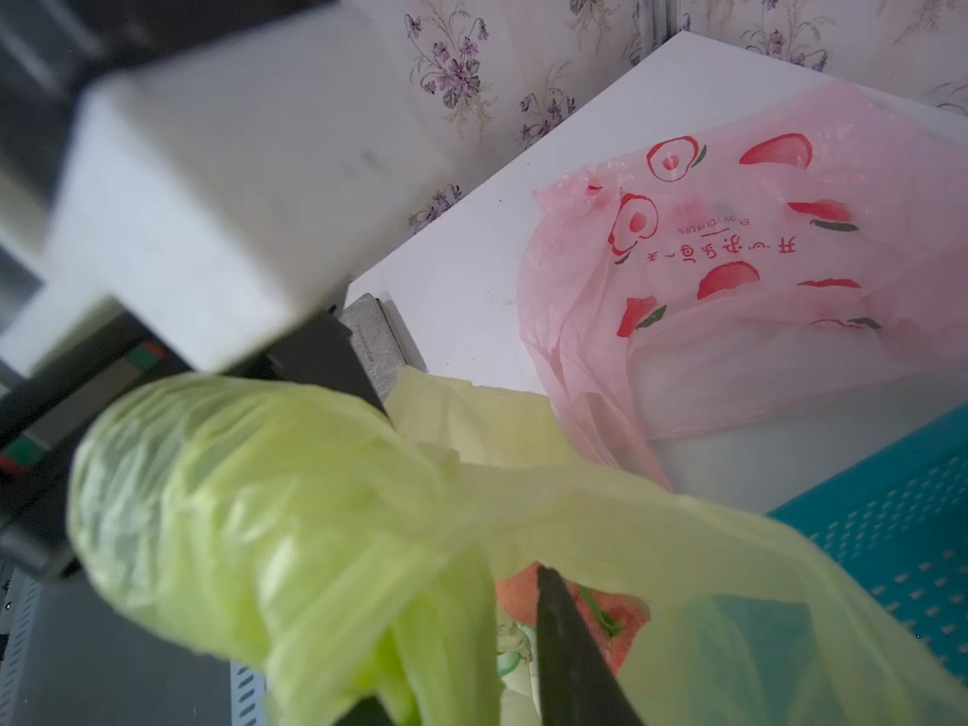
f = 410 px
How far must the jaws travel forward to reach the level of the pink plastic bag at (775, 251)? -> roughly 0.322m
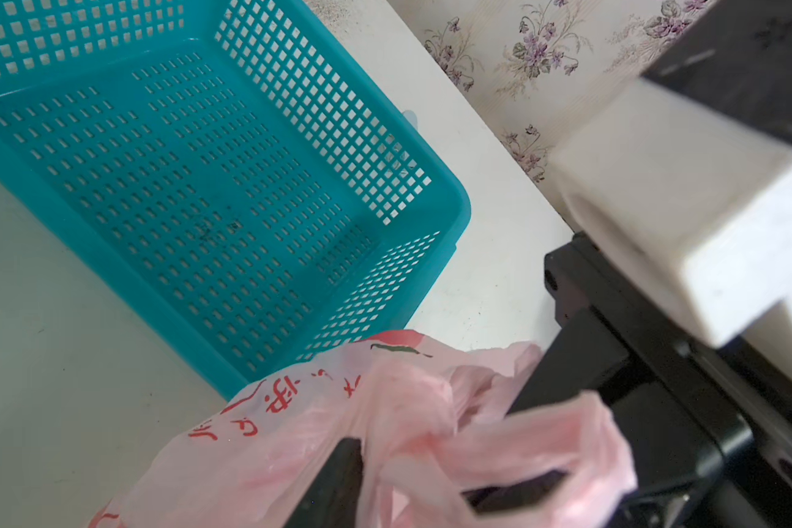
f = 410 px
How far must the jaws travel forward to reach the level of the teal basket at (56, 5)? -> roughly 0.273m
